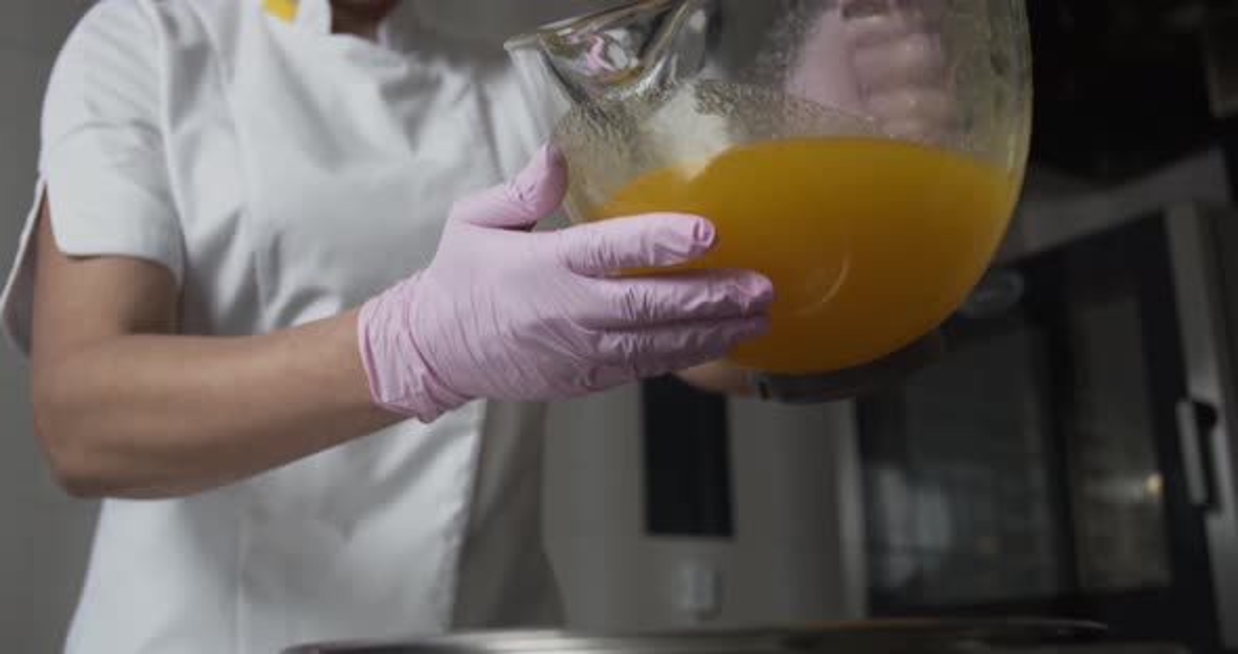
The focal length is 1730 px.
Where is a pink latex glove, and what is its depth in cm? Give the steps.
Position in the image: (548, 304)
Edge pixels: (359, 334), (766, 279)
Span in the image = sqrt((766 - 359)**2 + (334 - 279)**2) = 411 px
True span ~ 20.0 cm
Distance from the camera = focal length * true span / span in the image = 1730 * 20.0 / 411 = 84.2 cm
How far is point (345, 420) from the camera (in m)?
0.924
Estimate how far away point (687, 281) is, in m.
0.780
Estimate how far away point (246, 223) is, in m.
1.132
